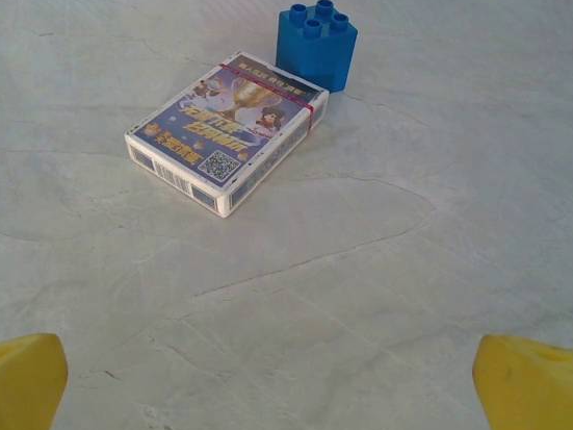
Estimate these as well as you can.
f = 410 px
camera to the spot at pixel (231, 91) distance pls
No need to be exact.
207 mm
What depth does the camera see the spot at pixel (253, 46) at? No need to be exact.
264 mm
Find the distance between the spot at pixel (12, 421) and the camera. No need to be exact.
75 mm
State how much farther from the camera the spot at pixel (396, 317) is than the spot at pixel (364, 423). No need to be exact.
23 mm
